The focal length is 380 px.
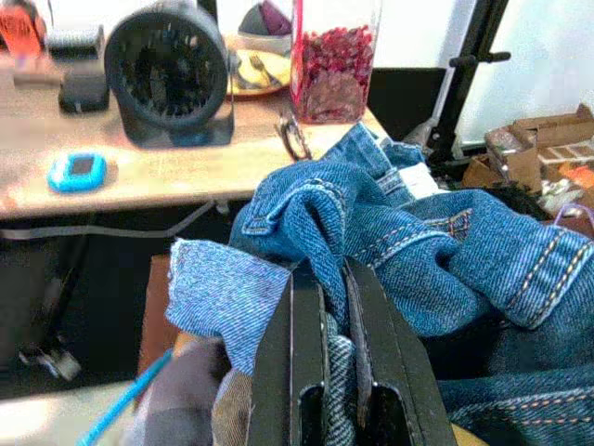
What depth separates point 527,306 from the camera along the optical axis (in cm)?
10.4

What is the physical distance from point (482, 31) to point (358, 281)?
1366 millimetres

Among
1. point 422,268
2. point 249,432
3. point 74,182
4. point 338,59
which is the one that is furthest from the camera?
point 338,59

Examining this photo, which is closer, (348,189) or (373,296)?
(373,296)

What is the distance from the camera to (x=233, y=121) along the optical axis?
538 millimetres

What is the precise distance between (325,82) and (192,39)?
0.681ft

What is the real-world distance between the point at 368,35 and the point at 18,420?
3.737 feet

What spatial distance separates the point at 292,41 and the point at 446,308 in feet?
1.852

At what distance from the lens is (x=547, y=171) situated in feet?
4.542

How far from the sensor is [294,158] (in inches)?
20.70

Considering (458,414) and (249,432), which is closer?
(249,432)

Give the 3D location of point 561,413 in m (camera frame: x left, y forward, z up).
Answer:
(-0.067, 0.094, -0.050)

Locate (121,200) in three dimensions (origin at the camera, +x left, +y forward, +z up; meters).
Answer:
(0.218, 0.459, 0.021)

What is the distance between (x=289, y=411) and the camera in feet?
0.198

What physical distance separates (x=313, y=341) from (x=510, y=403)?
6.2 centimetres

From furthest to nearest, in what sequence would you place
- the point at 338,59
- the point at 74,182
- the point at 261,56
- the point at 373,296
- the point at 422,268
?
1. the point at 261,56
2. the point at 338,59
3. the point at 74,182
4. the point at 422,268
5. the point at 373,296

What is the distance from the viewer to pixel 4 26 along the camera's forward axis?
0.758m

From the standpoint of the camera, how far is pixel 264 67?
0.734 m

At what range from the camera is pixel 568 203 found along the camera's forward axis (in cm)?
127.1

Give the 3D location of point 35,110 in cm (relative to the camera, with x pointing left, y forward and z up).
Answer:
(42.9, 60.6, 17.5)

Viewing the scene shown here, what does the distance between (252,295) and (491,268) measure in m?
0.070

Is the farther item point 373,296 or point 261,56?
point 261,56

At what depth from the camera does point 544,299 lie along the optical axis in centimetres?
10.2
